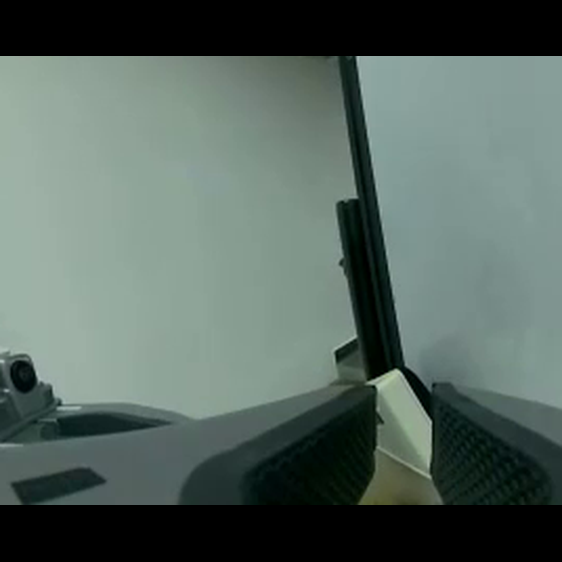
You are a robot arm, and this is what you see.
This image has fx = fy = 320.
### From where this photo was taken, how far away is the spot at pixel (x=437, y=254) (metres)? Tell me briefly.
Approximately 0.17 m.

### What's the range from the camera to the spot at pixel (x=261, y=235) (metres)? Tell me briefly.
Depth: 1.88 m.

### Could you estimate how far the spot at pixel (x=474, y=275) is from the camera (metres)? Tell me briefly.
It's roughly 0.15 m from the lens.

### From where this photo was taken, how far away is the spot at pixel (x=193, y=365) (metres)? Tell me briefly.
1.62 m.

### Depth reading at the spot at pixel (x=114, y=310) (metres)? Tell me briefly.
The depth is 1.42 m.

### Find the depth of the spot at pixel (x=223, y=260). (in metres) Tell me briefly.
The depth is 1.74 m.

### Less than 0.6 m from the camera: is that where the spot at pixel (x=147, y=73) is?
Nope.

